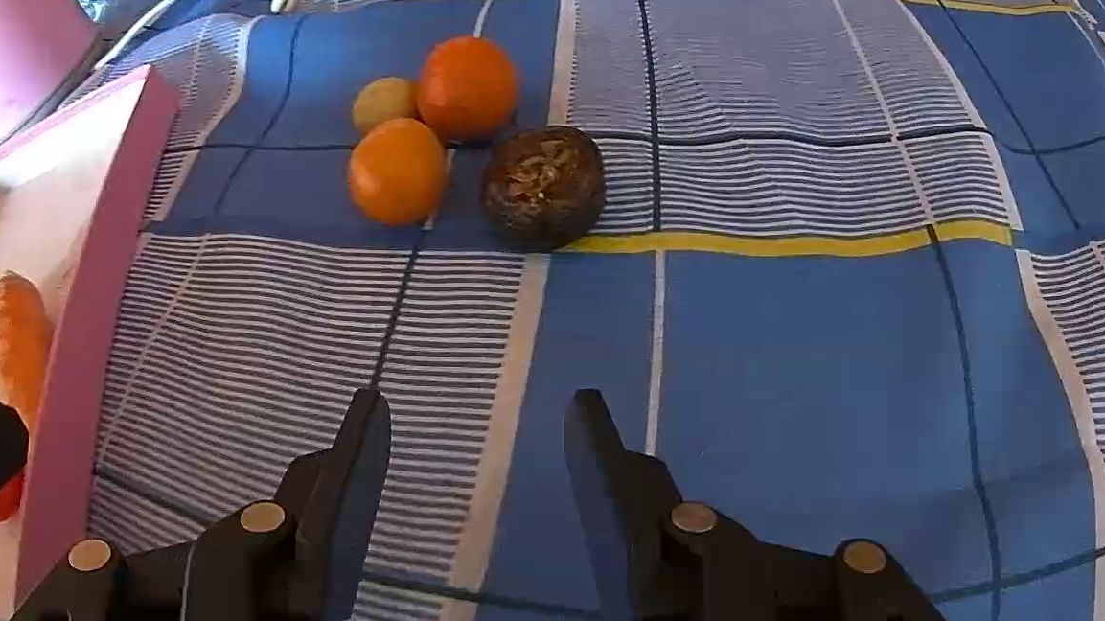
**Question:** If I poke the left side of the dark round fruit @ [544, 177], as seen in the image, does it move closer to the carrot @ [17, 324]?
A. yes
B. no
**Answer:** B. no

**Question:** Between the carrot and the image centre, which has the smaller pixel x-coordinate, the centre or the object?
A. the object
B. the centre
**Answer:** A. the object

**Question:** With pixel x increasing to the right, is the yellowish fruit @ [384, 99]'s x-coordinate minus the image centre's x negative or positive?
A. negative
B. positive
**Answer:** A. negative

